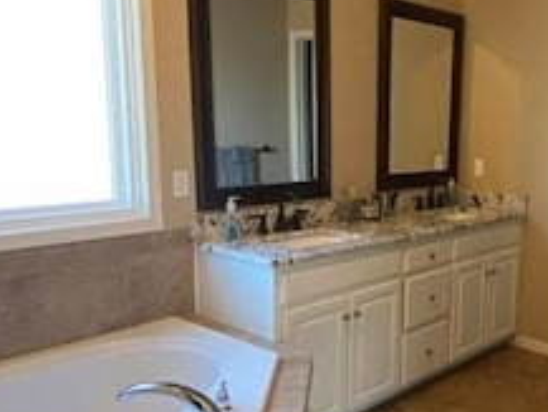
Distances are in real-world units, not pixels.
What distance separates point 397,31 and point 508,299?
170cm

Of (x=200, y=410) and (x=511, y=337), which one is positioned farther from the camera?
(x=511, y=337)

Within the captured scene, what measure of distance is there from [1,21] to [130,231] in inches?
33.2

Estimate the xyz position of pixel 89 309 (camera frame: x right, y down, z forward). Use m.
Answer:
(-0.65, 0.40, 2.83)

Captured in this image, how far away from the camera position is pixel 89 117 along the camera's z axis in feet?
9.56

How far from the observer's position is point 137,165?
2.94 meters

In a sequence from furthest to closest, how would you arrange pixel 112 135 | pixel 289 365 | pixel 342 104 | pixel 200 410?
pixel 342 104 > pixel 112 135 > pixel 289 365 > pixel 200 410

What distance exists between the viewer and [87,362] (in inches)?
106

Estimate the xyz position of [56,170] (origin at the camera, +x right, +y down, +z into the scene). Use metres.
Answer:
(-0.76, -0.12, 2.87)

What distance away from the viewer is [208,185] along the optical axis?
123 inches

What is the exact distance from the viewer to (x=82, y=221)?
2806 mm

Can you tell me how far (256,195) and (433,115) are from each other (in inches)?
52.6

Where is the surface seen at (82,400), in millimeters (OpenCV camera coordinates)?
(-634, 694, 2652)

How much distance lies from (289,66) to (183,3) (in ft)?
1.99

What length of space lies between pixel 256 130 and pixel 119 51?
27.0 inches

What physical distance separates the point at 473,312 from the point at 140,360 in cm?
185

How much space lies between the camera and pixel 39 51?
2816 mm

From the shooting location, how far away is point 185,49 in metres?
2.99

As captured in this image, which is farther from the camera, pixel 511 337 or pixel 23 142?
pixel 511 337

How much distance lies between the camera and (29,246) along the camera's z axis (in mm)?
2687

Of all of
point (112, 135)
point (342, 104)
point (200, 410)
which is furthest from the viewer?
point (342, 104)

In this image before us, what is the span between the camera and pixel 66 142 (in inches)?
114

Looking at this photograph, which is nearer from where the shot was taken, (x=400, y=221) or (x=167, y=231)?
(x=167, y=231)
